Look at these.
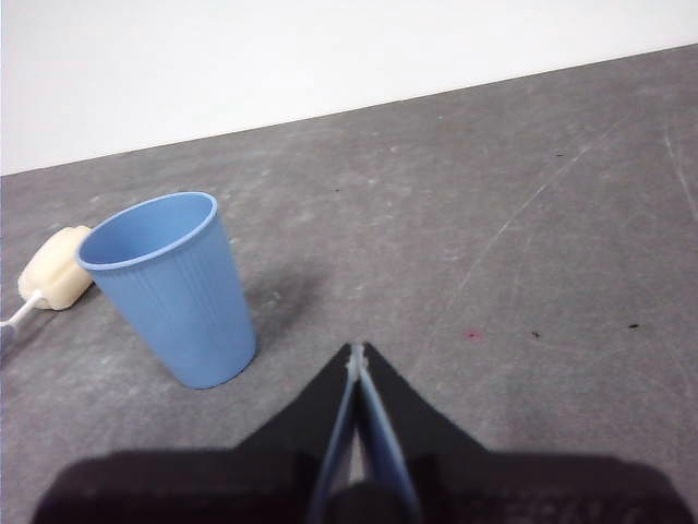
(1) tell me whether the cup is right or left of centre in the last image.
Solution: Left
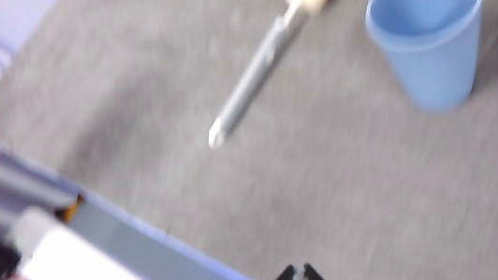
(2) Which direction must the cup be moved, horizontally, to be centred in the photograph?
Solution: Left
